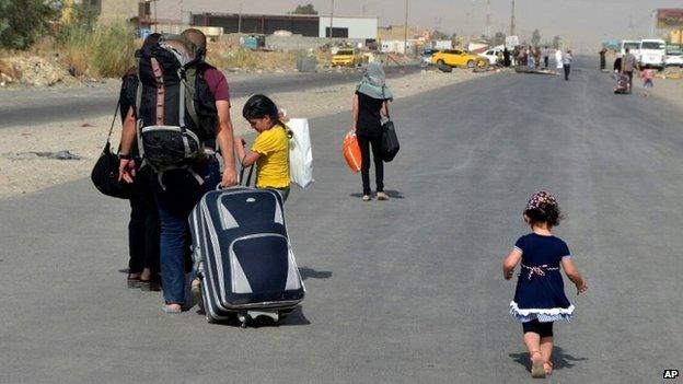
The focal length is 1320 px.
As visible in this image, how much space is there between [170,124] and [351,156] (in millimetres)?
7522

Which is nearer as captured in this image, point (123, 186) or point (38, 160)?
point (123, 186)

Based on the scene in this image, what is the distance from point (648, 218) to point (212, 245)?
7342mm

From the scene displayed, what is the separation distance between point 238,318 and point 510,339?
166 cm

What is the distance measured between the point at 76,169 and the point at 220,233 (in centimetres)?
1042

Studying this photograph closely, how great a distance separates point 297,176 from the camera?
9898 millimetres

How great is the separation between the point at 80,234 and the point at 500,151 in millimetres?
12021

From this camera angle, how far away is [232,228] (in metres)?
8.03

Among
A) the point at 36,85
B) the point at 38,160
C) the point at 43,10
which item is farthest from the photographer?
the point at 43,10

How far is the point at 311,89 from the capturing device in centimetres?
5122

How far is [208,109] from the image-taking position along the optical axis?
27.2 feet

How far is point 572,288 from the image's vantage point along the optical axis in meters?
9.71

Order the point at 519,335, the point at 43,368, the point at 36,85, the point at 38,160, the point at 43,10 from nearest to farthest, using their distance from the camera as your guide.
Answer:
1. the point at 43,368
2. the point at 519,335
3. the point at 38,160
4. the point at 36,85
5. the point at 43,10

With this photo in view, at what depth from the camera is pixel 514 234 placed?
1254cm

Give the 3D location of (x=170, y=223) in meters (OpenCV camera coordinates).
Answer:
(-1.11, 0.21, 8.53)

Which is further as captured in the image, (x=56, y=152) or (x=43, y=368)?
(x=56, y=152)

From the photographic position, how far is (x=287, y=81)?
199 feet

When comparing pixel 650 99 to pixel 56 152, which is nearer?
pixel 56 152

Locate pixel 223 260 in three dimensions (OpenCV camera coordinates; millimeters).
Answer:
(-710, 416, 7969)

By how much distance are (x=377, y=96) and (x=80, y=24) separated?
4247cm

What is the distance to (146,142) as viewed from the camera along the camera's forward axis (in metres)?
8.14

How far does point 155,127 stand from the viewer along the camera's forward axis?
8.09 metres

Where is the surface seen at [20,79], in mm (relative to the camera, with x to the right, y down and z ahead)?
(-10566, -3708, 43406)
